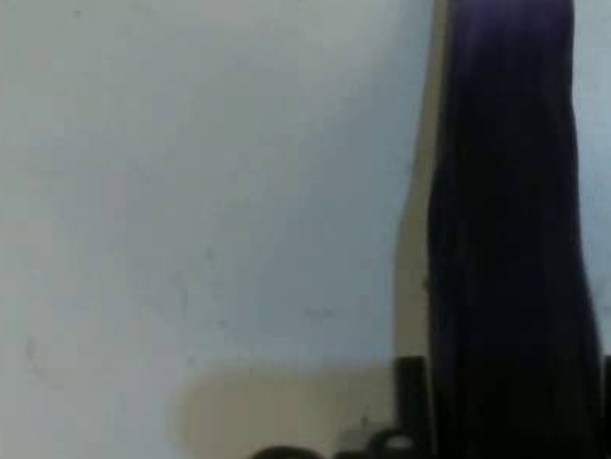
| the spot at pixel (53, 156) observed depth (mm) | 252 |
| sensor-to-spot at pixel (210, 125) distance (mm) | 245 |
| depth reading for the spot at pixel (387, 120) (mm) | 236 |
